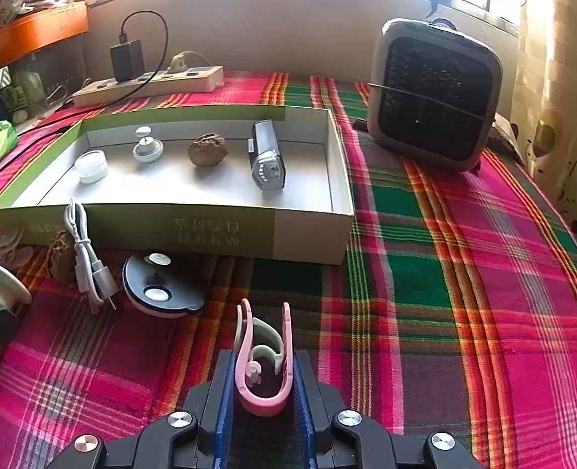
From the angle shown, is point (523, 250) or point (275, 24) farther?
point (275, 24)

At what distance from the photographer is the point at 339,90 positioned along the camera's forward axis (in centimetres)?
44.1

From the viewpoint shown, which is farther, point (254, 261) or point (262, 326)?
point (254, 261)

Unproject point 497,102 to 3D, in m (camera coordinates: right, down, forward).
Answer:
(0.182, -0.122, 0.207)

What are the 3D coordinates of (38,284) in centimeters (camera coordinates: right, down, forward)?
(-15.1, 2.4, 14.1)

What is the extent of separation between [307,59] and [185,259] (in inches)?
19.41

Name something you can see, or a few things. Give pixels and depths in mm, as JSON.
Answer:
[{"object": "small heater", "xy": [433, 95], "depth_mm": 225}, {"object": "shallow green box", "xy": [212, 234], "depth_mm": 153}, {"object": "dark disc", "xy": [162, 292], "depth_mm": 122}, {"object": "pink hook", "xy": [265, 362], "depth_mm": 109}, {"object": "power strip", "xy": [152, 83], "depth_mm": 389}, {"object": "plaid cloth", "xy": [489, 256], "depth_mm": 184}]

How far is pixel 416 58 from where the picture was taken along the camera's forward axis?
0.700ft

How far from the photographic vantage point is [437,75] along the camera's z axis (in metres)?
0.214

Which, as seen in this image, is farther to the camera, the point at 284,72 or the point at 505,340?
the point at 284,72

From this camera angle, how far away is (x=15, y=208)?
5.47 inches

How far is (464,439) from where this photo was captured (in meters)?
0.098

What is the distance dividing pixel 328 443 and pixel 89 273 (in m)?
0.125

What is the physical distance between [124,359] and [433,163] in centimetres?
28.5

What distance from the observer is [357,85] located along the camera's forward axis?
0.479 metres

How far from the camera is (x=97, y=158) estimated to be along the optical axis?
215 mm

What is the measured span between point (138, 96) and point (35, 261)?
343 millimetres

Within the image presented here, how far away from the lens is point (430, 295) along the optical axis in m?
0.156
